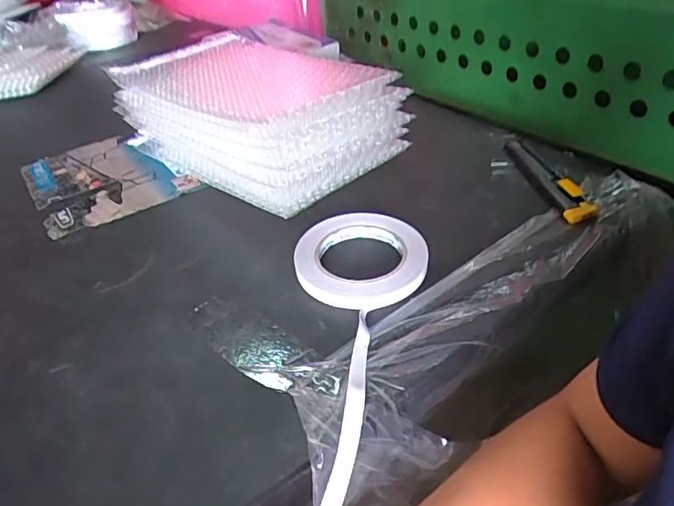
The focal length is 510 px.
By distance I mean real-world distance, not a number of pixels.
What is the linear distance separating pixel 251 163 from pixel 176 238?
0.341 ft

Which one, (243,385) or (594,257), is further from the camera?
(594,257)

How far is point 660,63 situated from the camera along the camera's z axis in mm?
641

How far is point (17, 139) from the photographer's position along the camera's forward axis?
72.1 centimetres

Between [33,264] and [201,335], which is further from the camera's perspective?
[33,264]

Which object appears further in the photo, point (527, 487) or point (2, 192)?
point (2, 192)

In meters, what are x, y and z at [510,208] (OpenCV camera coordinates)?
(0.175, -0.045, 0.517)

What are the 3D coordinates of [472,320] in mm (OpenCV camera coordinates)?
(103, 52, 391)

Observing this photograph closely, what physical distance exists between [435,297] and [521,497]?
0.525ft

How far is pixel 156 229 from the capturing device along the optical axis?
0.514m

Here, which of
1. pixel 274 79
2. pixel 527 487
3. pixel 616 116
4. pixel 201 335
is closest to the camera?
pixel 527 487

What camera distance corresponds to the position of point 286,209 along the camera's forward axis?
503 millimetres

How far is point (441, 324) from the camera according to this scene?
1.277ft

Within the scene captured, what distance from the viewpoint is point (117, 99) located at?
0.629 metres

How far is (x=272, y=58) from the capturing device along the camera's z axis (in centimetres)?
64.9

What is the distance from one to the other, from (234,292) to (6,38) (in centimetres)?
94.2

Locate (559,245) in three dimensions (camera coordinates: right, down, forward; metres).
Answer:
(0.203, -0.007, 0.467)

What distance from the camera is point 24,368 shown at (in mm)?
384

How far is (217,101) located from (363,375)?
1.045 ft

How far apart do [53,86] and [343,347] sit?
2.522 feet

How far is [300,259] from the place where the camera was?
448 millimetres

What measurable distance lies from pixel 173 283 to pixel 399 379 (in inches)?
8.58

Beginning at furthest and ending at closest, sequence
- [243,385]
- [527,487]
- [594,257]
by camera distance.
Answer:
[594,257] → [243,385] → [527,487]
